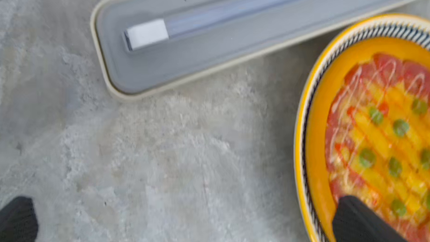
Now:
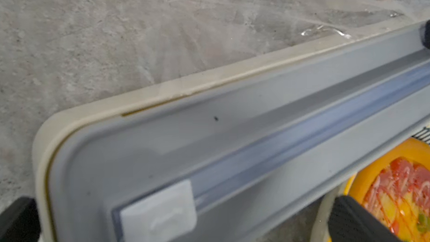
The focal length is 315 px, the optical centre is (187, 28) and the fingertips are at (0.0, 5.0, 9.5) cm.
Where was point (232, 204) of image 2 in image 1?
[201, 40]
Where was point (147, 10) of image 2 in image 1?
out of view
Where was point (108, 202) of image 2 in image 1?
[123, 30]
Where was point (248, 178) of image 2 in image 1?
[208, 24]
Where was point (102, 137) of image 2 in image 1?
[119, 4]
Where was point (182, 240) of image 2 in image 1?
[173, 53]
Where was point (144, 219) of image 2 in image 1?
[137, 31]
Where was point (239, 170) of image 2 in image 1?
[201, 20]
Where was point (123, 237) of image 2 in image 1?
[130, 42]
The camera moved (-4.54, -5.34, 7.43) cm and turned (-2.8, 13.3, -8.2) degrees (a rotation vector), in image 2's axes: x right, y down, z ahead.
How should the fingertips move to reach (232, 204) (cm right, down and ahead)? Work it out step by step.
Same point in image 1: (201, 40)
Lens distortion: small
Without the rotation = (201, 40) rotated by (2.8, -13.3, 8.2) degrees = (127, 21)
Parallax in y = 21 - 204 = -183 px
Pixels from centre = 21 - 28 = -7 px
Depth = (focal length * move down - pixels from centre * move ahead) / parallax = (315 * (-5.34) - (-7) * 7.43) / (-183) = (-1682.1 - (-52.01)) / (-183) = -1630.09 / (-183) = 8.9 cm
Right of the camera: about 1.3 cm
Down from the camera: about 4.6 cm
Offset = (right, down, depth) - fingertips = (1.3, 4.6, 8.9) - (0.0, 5.0, 9.5) = (1.3, -0.4, -0.6) cm
Between the fingers? yes
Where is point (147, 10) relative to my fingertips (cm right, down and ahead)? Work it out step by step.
Same point in image 1: out of view, so can't triangulate
Depth: about 16.1 cm
Right of the camera = (x - centre x) * depth / focal length = (147 - 187) * 16.1 / 315 = -2.0 cm
Down from the camera = (y - centre y) * depth / focal length = (10 - 28) * 16.1 / 315 = -0.9 cm
Offset = (right, down, depth) - fingertips = (-2.0, -0.9, 16.1) - (0.0, 5.0, 9.5) = (-2.0, -5.9, 6.6) cm
Between the fingers? no
